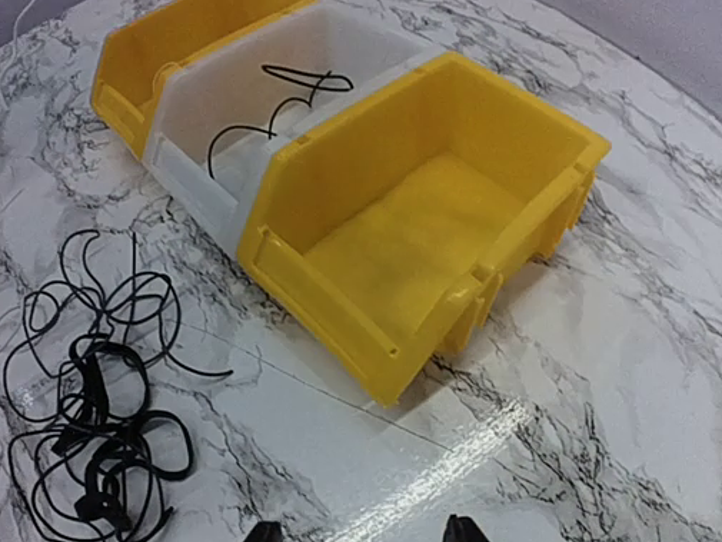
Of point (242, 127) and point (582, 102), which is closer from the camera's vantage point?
point (242, 127)

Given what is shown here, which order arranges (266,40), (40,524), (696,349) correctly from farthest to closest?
(266,40) → (696,349) → (40,524)

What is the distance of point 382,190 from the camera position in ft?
1.044

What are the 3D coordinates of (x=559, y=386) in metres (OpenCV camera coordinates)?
(0.108, 0.062, 0.248)

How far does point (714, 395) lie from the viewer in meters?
0.237

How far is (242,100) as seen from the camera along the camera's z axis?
34.0cm

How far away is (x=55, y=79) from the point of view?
461 mm

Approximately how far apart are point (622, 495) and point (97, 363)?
0.960 feet

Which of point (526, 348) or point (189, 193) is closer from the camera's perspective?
point (526, 348)

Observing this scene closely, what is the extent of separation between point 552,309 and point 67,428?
28.5 centimetres

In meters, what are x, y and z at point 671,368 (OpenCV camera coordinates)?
(0.184, 0.056, 0.249)

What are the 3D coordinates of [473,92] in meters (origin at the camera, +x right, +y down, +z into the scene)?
(0.069, -0.111, 0.287)

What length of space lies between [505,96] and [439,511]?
230 millimetres

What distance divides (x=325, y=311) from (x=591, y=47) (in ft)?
1.346

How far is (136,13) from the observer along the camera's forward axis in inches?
20.93

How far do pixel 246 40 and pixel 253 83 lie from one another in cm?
3.5

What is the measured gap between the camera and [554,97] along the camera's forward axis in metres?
0.387

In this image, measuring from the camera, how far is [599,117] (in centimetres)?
37.2

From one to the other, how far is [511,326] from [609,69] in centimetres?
31.5

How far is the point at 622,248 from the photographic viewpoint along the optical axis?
29.8 cm

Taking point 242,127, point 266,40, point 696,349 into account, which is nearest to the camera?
point 696,349

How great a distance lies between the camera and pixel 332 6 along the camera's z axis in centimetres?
33.5

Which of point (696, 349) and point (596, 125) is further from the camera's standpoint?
point (596, 125)
